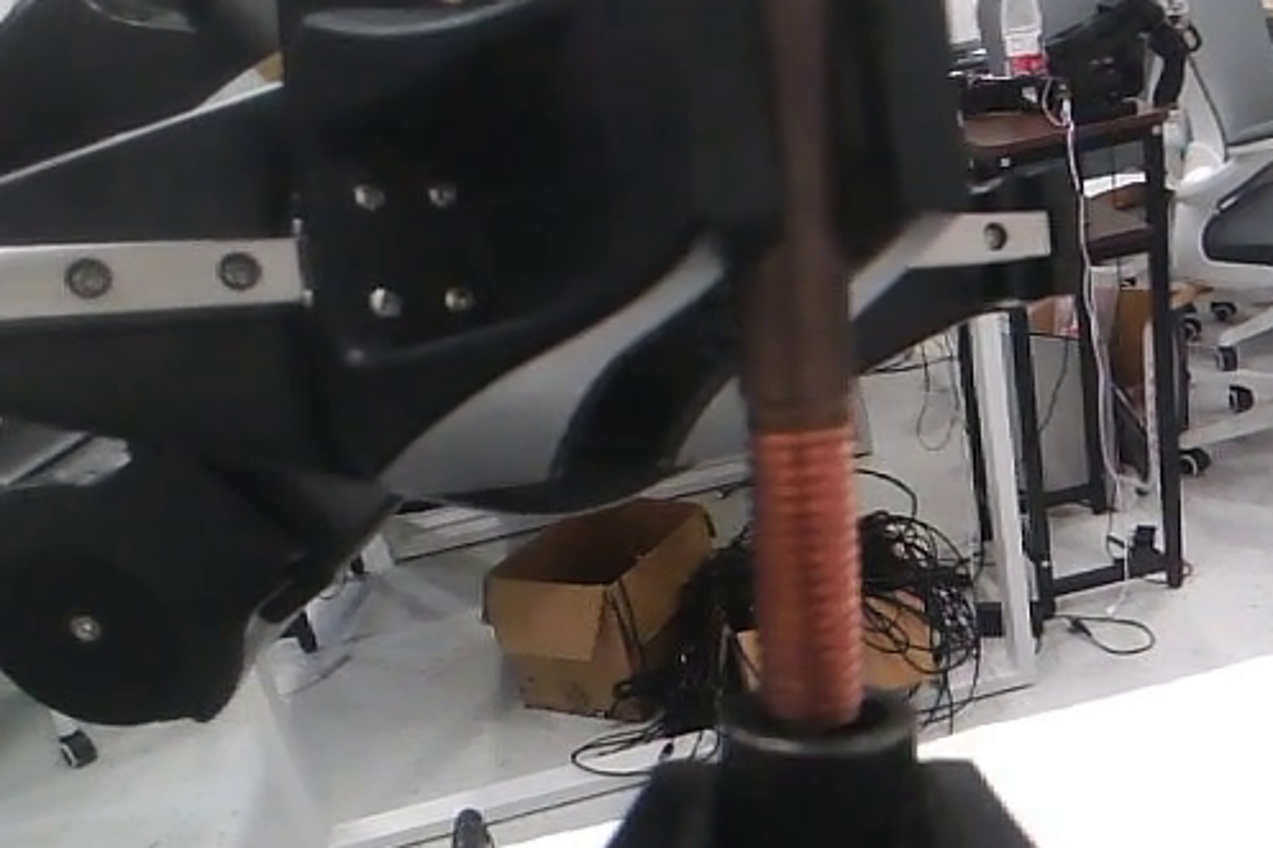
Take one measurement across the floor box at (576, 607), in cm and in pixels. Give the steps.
True size ≈ 32.5 cm
Endpoints: (485, 607), (677, 607)
Size in pixels = 677 - 485 = 192 px
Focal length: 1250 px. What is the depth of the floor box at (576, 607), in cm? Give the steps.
Distance = focal length × true size / size in pixels = 1250 × 32.5 / 192 = 211.6 cm
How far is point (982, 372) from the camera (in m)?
1.905
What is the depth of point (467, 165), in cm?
13.6
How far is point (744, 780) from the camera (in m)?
0.106
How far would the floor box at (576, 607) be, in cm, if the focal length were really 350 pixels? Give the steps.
Distance = focal length × true size / size in pixels = 350 × 32.5 / 192 = 59.2 cm
